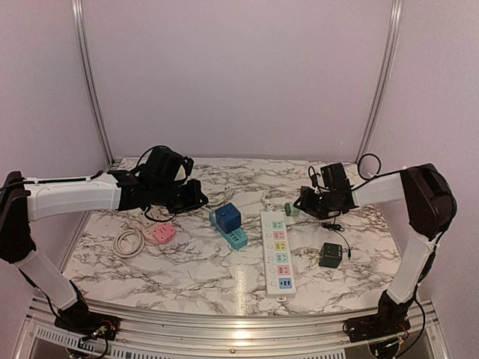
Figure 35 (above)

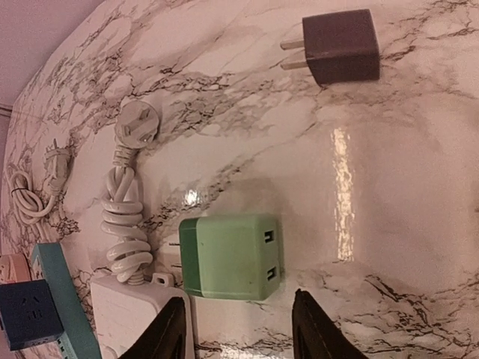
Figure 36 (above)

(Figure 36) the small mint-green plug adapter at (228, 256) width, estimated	5.2 cm
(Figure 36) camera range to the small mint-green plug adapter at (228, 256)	11.2 cm
